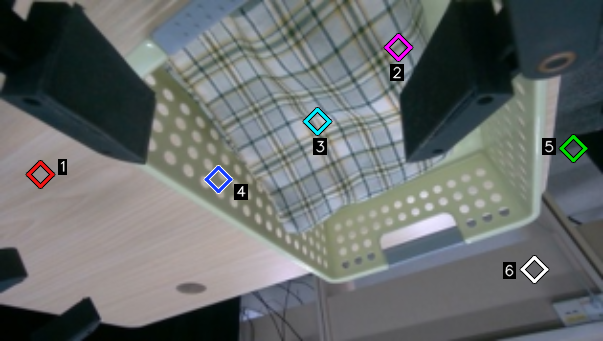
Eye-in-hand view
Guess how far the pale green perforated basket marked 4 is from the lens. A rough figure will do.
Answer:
225 millimeters
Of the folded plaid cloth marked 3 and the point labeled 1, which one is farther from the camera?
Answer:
the point labeled 1
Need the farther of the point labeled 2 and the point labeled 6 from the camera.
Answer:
the point labeled 6
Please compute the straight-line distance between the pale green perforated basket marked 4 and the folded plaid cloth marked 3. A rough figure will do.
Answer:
84 millimeters
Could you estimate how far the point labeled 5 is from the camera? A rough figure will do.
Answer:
1429 millimeters
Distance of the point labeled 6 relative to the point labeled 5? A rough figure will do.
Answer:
602 millimeters
